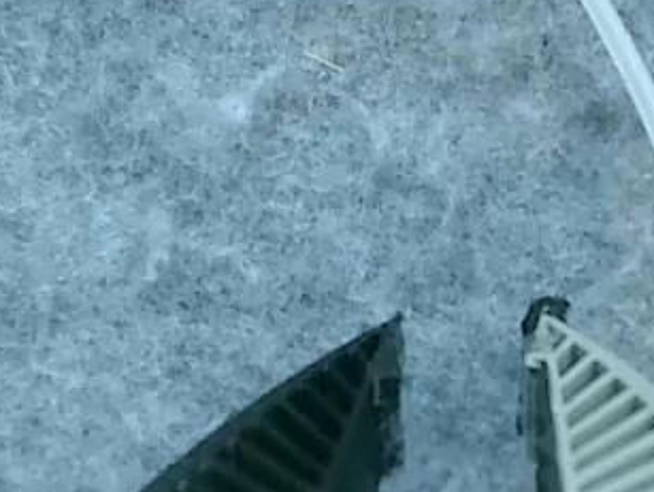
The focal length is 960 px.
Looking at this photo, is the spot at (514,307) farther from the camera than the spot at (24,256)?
no
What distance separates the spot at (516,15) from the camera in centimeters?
about 12.7 centimeters
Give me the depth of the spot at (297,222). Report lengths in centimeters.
about 13.7 centimeters
